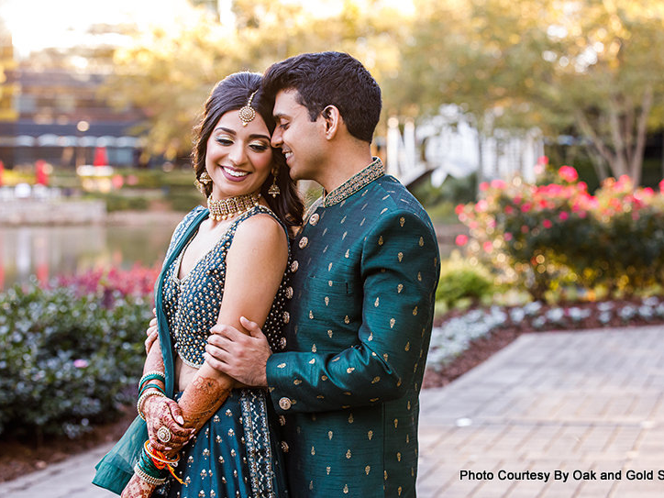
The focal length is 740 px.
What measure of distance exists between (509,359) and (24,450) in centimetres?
457

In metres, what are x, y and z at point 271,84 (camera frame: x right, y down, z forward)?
(-0.15, -0.41, 1.88)

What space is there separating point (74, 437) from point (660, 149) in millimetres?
35403

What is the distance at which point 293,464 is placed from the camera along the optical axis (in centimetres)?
190

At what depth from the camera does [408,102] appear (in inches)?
897

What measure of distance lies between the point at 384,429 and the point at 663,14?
2074 centimetres

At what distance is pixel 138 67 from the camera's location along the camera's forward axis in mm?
32448

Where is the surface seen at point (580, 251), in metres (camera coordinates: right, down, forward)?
(3.38, 0.04, 10.05)

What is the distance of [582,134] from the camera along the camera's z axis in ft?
78.9

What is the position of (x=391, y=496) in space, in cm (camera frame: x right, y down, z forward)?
(15, 62, 184)

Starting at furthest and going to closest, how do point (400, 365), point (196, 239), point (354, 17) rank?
point (354, 17) > point (196, 239) > point (400, 365)

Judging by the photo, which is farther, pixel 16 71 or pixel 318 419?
pixel 16 71

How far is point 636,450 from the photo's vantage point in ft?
14.4

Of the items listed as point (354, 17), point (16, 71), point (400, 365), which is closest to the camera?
point (400, 365)

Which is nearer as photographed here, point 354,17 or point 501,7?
point 501,7

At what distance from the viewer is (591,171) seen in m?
31.0

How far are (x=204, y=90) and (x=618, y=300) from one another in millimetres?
21886

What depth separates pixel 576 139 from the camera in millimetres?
30577

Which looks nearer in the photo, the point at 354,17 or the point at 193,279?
the point at 193,279

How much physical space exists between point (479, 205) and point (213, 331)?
910cm

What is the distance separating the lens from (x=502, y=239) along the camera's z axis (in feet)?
33.2

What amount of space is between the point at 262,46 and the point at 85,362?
81.7 feet

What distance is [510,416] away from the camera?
5.30 meters
